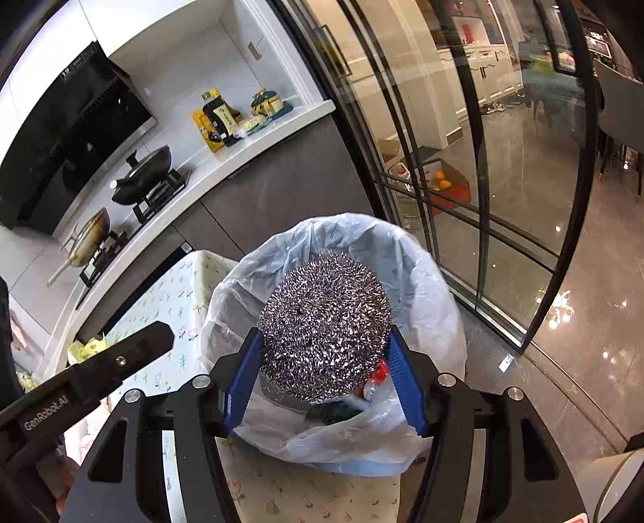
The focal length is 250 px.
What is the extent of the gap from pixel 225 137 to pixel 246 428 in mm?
1020

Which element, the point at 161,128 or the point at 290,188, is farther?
the point at 161,128

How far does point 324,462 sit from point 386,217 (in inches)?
39.55

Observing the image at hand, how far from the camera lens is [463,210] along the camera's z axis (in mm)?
600

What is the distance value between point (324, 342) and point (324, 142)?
0.806 meters

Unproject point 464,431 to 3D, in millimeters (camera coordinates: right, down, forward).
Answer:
(39, 44, 50)

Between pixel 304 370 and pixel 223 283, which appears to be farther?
pixel 223 283

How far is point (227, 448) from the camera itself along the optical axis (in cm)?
16.8

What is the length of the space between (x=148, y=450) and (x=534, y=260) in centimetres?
67.8

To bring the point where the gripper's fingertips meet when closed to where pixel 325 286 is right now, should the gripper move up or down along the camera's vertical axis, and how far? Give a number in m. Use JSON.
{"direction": "up", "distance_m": 0.029}

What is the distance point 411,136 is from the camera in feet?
1.909

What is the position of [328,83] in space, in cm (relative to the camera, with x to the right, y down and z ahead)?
(1.6, -61.5, 65.2)

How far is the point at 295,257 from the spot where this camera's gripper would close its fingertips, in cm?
19.9

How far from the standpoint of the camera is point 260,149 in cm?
67.8

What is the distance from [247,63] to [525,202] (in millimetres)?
1322

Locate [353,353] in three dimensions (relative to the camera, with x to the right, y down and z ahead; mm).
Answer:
(12, 34, 98)

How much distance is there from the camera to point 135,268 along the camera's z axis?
66.8 centimetres

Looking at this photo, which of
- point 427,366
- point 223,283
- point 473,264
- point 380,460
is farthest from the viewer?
point 473,264

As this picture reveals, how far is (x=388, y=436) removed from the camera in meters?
0.135

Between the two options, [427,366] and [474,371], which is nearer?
[427,366]

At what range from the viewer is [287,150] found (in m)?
0.725

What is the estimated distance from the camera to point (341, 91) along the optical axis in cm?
68.0

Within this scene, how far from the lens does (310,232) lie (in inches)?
11.87

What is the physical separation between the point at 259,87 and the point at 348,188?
779mm

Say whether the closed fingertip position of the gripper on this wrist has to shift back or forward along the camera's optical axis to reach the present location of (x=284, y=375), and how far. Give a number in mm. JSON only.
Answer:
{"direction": "back", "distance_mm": 21}

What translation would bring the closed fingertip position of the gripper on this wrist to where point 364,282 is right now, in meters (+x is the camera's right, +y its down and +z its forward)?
(0.018, -0.031, -0.013)

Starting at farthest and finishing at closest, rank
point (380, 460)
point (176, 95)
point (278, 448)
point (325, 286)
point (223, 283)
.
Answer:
1. point (176, 95)
2. point (223, 283)
3. point (380, 460)
4. point (278, 448)
5. point (325, 286)
